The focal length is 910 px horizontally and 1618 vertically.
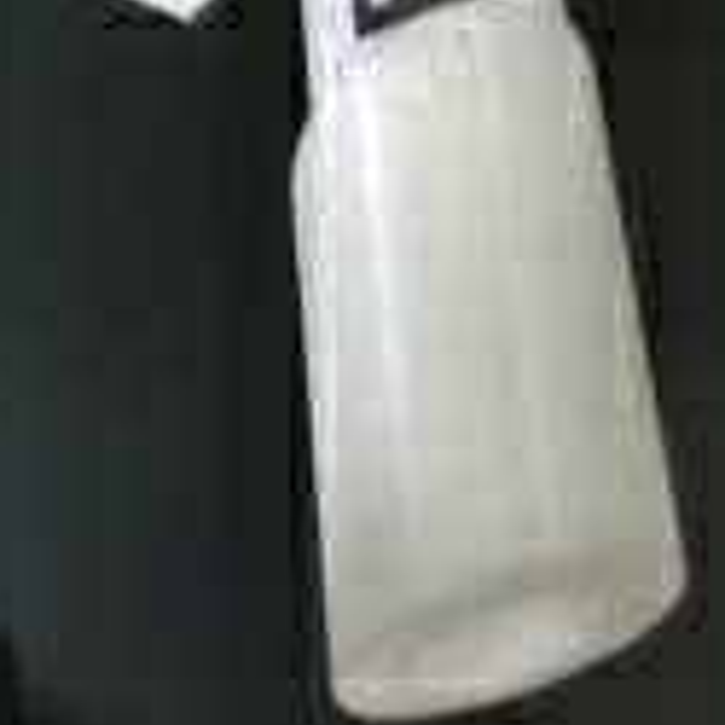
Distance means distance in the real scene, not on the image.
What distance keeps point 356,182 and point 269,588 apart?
0.05 metres

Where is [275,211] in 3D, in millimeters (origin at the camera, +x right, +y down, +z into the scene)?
(-14, -14, 150)

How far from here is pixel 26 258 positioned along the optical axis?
15.3 cm

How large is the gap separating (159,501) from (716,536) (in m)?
0.09

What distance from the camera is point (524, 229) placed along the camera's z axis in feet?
0.34

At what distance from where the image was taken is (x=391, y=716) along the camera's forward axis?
130 mm

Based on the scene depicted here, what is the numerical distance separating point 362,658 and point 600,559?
2.8 cm

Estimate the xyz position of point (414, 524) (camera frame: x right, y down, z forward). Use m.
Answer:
(0.006, 0.010, 0.101)

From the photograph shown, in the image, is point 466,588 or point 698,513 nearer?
point 466,588

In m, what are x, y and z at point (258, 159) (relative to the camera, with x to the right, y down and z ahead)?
(-0.017, -0.019, 0.151)

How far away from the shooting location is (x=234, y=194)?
151 millimetres

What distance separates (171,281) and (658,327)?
0.08m

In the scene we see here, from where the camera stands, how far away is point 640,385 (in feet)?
0.35

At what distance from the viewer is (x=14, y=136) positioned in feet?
0.51

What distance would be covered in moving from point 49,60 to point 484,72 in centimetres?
8.5

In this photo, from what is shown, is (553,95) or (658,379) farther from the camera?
(658,379)

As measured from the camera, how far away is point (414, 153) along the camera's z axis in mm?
106

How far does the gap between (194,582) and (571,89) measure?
7.3cm

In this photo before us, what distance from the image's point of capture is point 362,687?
11.7 cm

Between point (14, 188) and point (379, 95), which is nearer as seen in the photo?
point (379, 95)

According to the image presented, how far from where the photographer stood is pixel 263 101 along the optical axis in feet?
0.50
